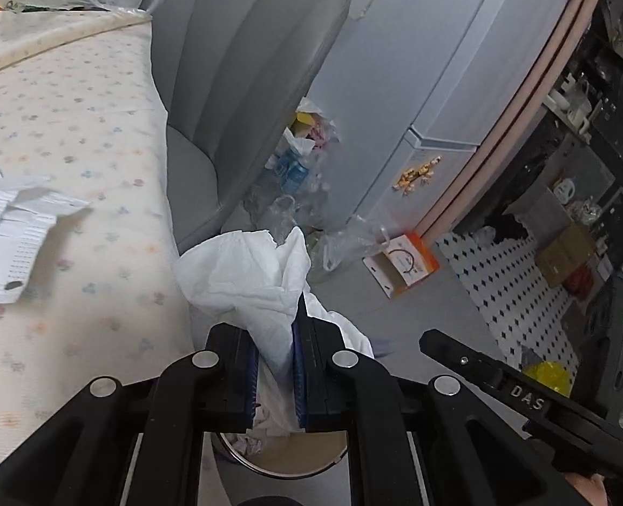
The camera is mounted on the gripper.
Input: How much is the distance from the surface at x=509, y=179 to the surface at x=38, y=8, in metres? Answer in JSON.
Output: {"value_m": 1.88}
Input: How much is the distance from the surface at x=505, y=319 to the surface at x=469, y=308, in metres? Answer in JSON.
Output: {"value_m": 0.30}
Input: How much is the distance from the surface at x=489, y=222 to the surface at x=21, y=392, in metres? Answer in JSON.
Output: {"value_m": 2.27}
Input: the depth at the surface at x=38, y=8, in metres? Answer in JSON.
Output: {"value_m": 0.26}
Input: Is the surface at x=489, y=222 at a shallower depth than the surface at x=21, y=392? Answer in JSON.
Output: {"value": false}
Input: Find the distance between the surface at x=505, y=319 and the camera. I need it in metres. Answer in JSON.
Output: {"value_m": 1.54}
Input: What's the depth of the surface at x=315, y=368 in this frame, in metres? Answer in JSON.
Output: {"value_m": 0.08}
Input: Give me the depth of the surface at x=469, y=308. I need it in metres. Answer in JSON.
Output: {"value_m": 1.46}
